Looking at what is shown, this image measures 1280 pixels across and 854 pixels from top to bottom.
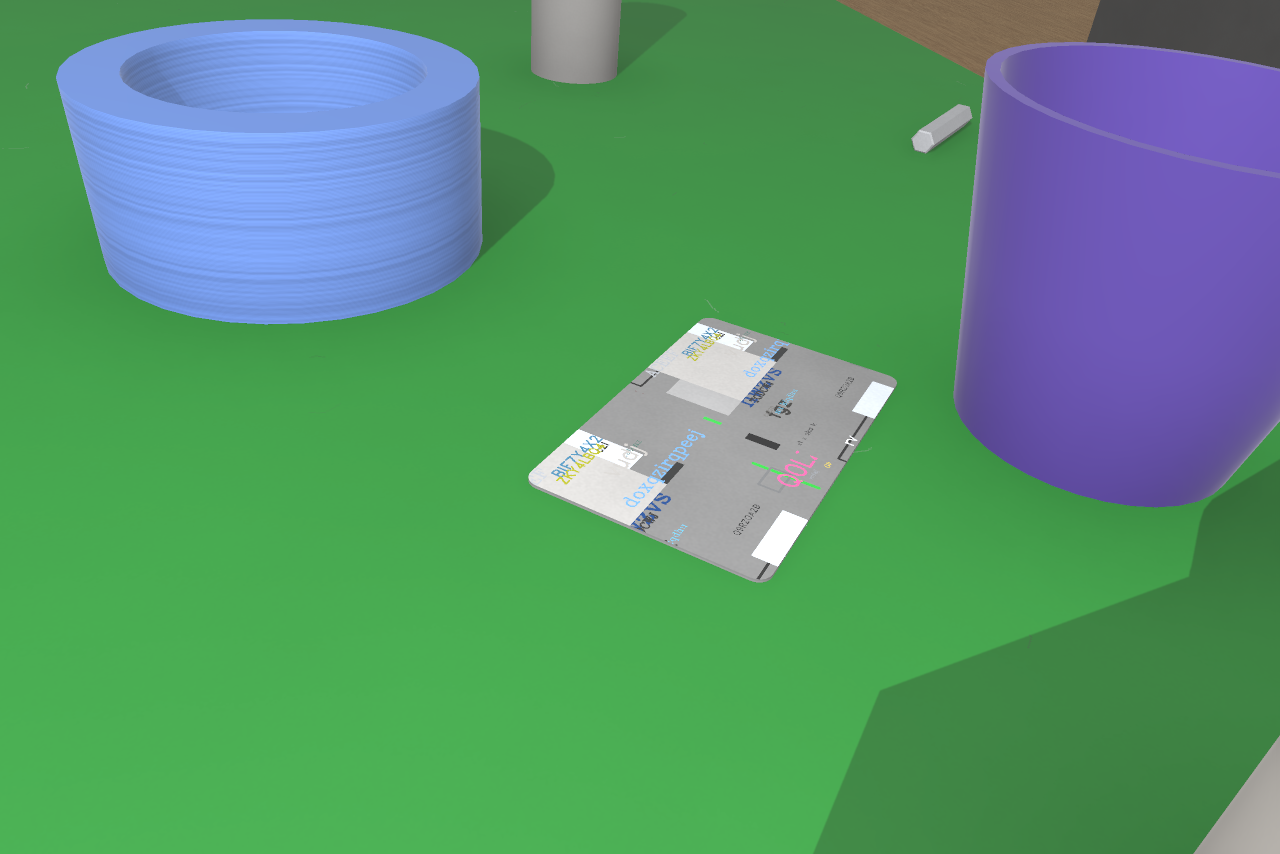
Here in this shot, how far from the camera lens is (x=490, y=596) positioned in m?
0.169

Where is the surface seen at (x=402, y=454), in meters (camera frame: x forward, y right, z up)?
(0.200, -0.049, -0.006)

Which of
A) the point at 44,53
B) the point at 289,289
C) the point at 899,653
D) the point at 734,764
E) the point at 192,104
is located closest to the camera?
the point at 734,764

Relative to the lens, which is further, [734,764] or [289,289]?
[289,289]

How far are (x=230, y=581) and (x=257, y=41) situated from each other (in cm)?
18.5

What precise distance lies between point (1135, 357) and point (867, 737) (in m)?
0.090

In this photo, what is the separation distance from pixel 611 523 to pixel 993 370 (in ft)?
0.295

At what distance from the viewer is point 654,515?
18.9 cm

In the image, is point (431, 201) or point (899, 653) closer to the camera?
point (899, 653)

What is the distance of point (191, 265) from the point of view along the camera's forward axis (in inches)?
9.06

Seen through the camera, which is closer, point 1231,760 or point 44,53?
point 1231,760

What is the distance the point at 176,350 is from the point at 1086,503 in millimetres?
208

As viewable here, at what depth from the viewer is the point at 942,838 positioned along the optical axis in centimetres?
13.7

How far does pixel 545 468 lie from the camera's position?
0.199 m

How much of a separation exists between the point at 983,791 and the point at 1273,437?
5.66 inches

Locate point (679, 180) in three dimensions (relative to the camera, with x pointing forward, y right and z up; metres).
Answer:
(0.341, 0.014, 0.087)

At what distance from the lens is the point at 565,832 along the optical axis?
5.26 inches

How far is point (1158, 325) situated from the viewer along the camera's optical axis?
0.573ft

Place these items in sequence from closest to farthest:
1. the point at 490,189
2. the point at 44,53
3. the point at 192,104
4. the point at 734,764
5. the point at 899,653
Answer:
the point at 734,764
the point at 899,653
the point at 192,104
the point at 490,189
the point at 44,53

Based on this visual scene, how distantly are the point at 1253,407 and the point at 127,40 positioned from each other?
288 millimetres

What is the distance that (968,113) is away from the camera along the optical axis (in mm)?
415

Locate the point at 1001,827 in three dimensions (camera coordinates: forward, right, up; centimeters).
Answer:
(13.9, 5.2, -5.8)

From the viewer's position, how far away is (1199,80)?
221mm
